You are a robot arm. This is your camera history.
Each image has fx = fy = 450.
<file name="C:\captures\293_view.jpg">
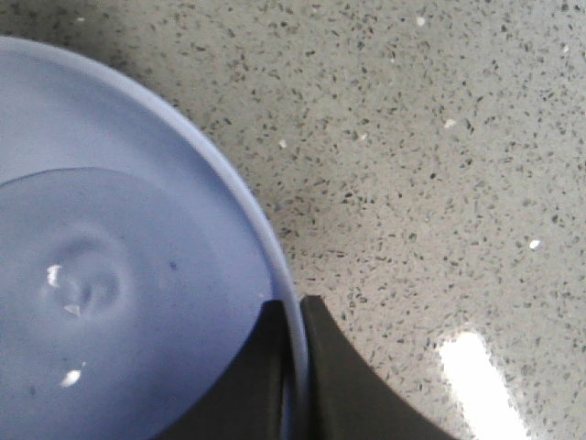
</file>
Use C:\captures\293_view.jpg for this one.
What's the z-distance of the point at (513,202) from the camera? about 178 mm
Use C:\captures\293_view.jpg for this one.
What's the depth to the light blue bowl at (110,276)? about 157 mm
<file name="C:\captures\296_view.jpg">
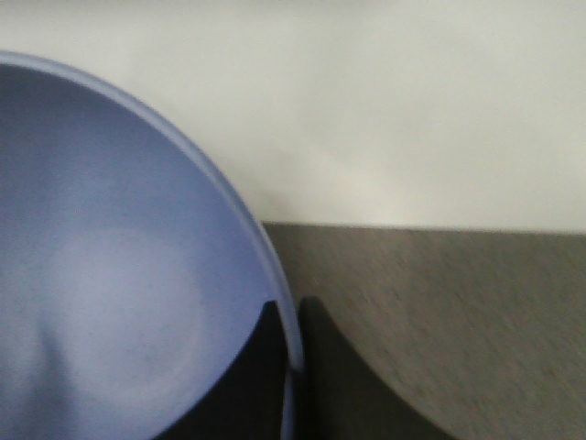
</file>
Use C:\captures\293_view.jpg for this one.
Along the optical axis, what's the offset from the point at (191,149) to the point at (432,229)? about 32 mm
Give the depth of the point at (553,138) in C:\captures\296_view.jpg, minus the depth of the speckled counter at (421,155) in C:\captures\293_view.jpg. 192 mm
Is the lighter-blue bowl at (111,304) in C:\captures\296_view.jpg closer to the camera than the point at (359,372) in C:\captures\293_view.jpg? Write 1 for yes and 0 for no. 0
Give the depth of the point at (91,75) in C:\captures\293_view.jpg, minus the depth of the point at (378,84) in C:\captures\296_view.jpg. -225 mm
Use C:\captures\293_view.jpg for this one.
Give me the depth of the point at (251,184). about 173 mm
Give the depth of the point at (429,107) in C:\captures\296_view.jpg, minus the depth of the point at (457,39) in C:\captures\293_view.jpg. 183 mm
